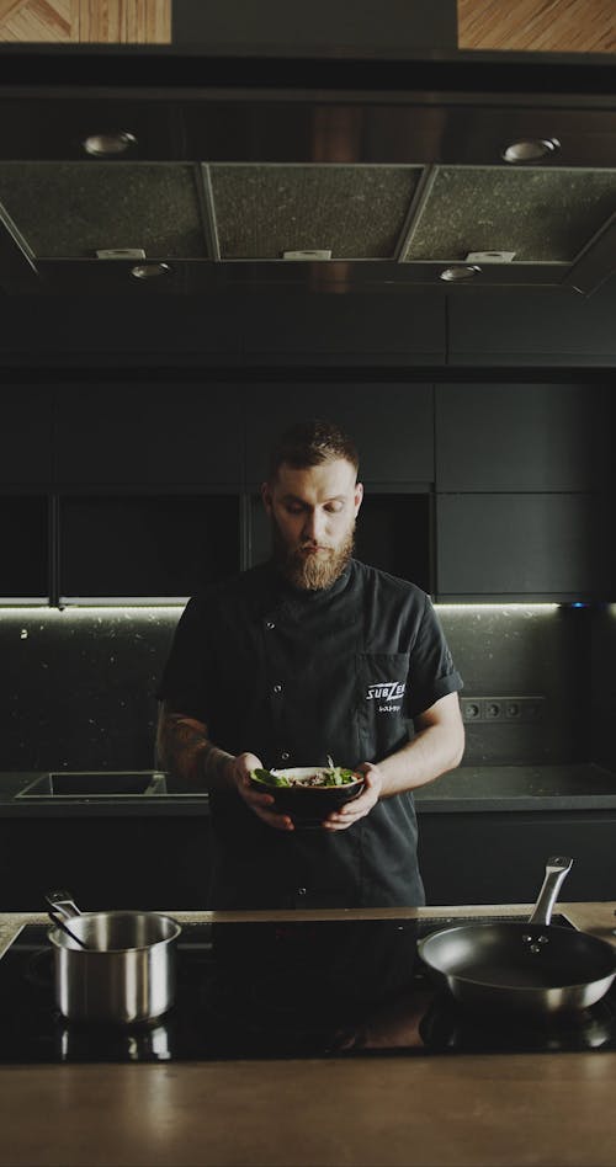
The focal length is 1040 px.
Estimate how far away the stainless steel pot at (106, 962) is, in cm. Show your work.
Edges: (48, 932), (180, 932)
Actual size ≈ 15.2 cm
Size in the image = 180 - 48 = 132 px
Depth = focal length × actual size / size in the image = 1040 × 15.2 / 132 = 119.8 cm
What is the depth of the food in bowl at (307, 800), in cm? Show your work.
Edges: (252, 787), (364, 785)
Actual size ≈ 16.1 cm
Size in the image = √((364 - 252)² + (787 - 785)²) = 112 px
Depth = focal length × actual size / size in the image = 1040 × 16.1 / 112 = 149.5 cm
